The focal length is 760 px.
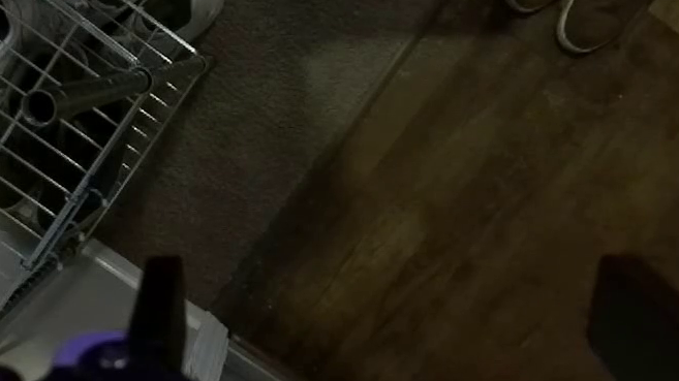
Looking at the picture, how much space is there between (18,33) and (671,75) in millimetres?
1191

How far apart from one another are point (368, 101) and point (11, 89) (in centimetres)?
66.2

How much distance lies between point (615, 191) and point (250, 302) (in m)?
0.759

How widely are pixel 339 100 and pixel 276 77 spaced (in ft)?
0.428

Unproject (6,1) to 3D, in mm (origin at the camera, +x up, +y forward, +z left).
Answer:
(313, 1210, 549)

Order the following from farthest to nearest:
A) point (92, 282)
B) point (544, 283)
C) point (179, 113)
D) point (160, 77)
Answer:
point (544, 283) > point (179, 113) > point (92, 282) > point (160, 77)

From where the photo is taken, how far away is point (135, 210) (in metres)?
1.509

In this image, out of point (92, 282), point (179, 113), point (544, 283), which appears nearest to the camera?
point (92, 282)

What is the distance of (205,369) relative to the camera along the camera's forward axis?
52.85 inches

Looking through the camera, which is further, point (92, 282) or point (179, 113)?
point (179, 113)

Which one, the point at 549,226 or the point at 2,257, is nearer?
the point at 2,257

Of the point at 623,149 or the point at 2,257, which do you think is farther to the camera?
the point at 623,149

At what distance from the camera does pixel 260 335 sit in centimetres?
158.1

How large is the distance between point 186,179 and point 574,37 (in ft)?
2.574

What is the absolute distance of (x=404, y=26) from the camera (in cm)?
147.2

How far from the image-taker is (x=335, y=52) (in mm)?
1472

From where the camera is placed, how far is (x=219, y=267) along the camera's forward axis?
5.070 feet

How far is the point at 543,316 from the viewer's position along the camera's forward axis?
1.612m

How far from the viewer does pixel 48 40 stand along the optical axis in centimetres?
119.8

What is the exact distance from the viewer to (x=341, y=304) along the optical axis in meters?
1.579

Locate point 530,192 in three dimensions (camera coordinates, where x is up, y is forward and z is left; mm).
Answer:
(-5, 1560, -374)

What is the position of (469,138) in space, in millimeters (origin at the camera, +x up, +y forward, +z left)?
(100, 1528, -250)

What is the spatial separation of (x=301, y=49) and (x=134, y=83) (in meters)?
0.778
